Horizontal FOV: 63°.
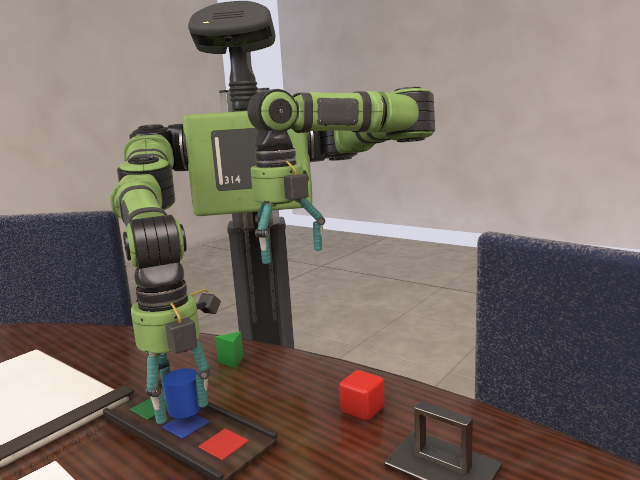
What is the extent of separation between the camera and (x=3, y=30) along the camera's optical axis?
11.051 ft

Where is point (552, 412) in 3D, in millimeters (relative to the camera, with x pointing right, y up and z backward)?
(386, -286, -862)

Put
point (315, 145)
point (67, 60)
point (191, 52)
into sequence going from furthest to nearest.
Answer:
point (191, 52), point (67, 60), point (315, 145)

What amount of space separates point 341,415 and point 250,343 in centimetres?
30.9

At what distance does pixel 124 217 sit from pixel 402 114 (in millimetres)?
475

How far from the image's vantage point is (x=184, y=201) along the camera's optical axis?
15.213 feet

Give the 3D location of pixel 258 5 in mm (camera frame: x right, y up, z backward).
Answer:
(-130, 495, -1097)

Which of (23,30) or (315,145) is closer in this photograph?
(315,145)

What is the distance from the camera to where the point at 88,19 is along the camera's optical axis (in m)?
3.792

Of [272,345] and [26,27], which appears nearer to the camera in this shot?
[272,345]

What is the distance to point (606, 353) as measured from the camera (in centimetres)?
77.7

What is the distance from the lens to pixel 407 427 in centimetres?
71.7

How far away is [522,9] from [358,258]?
2.309 metres

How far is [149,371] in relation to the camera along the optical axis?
66.7 cm

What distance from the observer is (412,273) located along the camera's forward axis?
367.7 centimetres

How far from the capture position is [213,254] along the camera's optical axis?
14.729ft

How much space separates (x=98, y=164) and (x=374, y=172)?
2552 mm

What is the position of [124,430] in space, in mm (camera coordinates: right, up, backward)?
(-282, -275, -749)

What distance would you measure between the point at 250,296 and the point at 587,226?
3.530 m

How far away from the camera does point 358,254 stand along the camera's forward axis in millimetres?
4226

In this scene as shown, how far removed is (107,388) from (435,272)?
10.017 feet

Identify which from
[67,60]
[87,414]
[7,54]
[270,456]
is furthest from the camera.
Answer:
[67,60]

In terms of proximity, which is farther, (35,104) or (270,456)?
(35,104)
